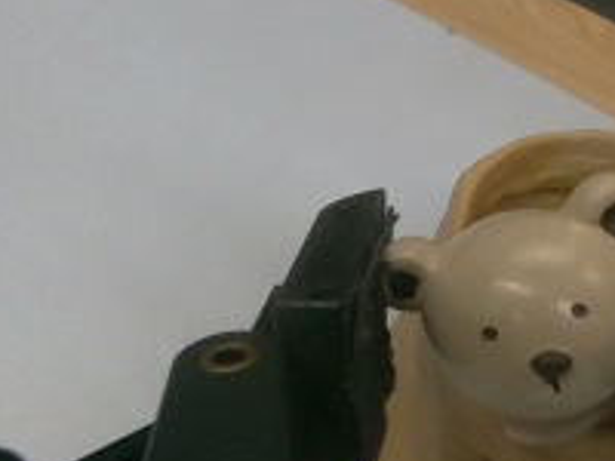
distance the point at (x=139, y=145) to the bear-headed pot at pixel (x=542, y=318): 183 millimetres
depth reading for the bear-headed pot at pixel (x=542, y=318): 64 millimetres
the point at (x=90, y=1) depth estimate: 275 millimetres
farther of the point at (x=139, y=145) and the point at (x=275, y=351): The point at (x=139, y=145)
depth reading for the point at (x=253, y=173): 221 millimetres
